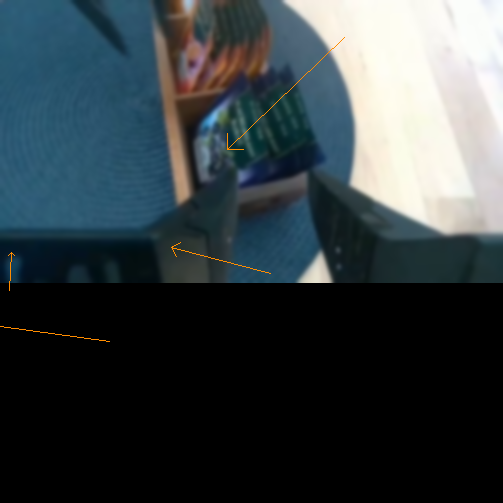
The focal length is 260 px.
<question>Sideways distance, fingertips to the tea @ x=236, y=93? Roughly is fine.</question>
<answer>Left by 2cm.</answer>
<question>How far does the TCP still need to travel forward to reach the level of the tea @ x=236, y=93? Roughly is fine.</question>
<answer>6cm.</answer>
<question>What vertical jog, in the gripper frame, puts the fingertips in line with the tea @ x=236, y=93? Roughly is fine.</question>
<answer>Up by 3cm.</answer>
